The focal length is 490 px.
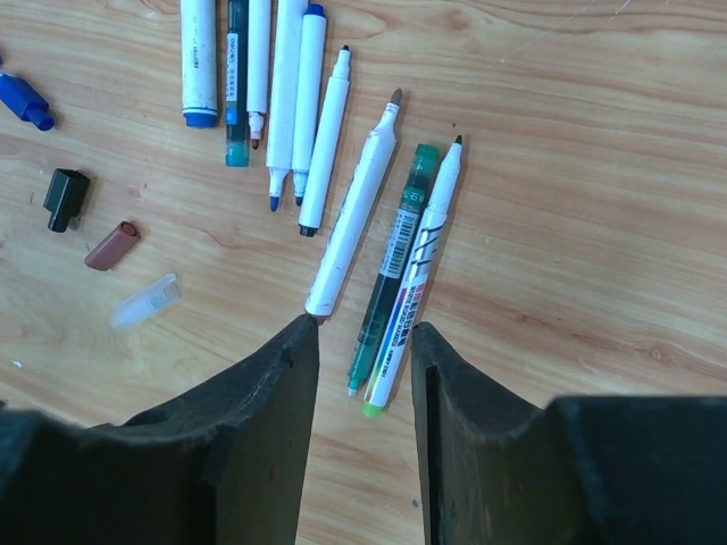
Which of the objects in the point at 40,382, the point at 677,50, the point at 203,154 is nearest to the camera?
the point at 677,50

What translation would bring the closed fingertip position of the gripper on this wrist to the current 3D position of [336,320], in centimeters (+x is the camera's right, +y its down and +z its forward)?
(-1.3, 0.6, 8.6)

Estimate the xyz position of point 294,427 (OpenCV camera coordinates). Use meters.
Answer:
(-0.015, 0.035, 0.110)

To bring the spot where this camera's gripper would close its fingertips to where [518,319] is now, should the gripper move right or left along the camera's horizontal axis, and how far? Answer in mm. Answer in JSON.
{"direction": "right", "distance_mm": 67}

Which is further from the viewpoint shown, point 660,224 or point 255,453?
point 660,224

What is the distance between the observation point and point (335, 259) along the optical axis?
220 millimetres

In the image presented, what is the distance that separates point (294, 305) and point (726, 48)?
0.676ft

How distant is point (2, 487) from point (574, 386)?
0.689 ft

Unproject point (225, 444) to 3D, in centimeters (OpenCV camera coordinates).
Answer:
(-1.8, 2.2, 6.4)

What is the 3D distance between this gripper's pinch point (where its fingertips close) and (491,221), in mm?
88

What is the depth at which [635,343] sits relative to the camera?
19.5 centimetres

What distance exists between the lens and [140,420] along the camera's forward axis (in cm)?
7.6

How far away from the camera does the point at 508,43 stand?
194mm

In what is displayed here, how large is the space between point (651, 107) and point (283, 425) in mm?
179

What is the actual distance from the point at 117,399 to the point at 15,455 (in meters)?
0.28

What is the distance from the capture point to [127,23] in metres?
0.25

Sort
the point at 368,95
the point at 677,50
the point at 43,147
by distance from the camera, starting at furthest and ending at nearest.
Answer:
1. the point at 43,147
2. the point at 368,95
3. the point at 677,50

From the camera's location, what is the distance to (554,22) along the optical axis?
188 mm

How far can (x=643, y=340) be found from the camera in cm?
19.4

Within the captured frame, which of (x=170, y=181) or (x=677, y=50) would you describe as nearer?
(x=677, y=50)

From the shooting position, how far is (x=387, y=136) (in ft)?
0.68

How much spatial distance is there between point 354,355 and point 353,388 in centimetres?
1.6

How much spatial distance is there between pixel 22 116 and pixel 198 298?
0.441 ft

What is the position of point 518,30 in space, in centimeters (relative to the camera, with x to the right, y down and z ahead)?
(6.3, -9.8, 19.3)

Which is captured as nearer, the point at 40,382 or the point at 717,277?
the point at 717,277

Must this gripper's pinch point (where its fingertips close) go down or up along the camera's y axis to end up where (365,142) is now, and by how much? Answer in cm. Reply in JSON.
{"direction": "up", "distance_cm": 7.4}

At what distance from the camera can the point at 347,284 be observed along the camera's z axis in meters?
0.23
